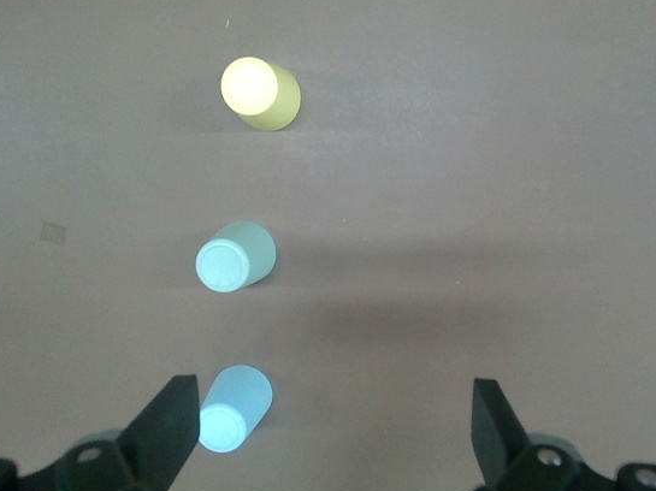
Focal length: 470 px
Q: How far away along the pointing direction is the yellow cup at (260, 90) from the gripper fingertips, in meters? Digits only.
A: 0.311
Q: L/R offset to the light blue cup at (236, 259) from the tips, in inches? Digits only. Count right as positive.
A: -4.8
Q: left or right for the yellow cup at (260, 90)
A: left
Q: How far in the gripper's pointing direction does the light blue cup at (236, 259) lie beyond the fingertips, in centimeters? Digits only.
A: 30.9
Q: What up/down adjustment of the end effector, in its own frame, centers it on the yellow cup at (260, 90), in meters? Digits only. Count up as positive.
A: 0.151
